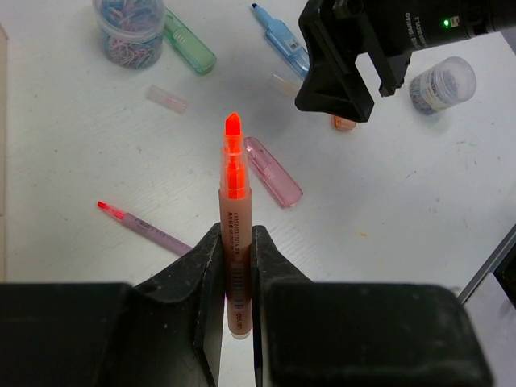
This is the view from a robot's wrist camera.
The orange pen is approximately 1.0 cm in width.
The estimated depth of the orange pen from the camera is 10.2 cm.
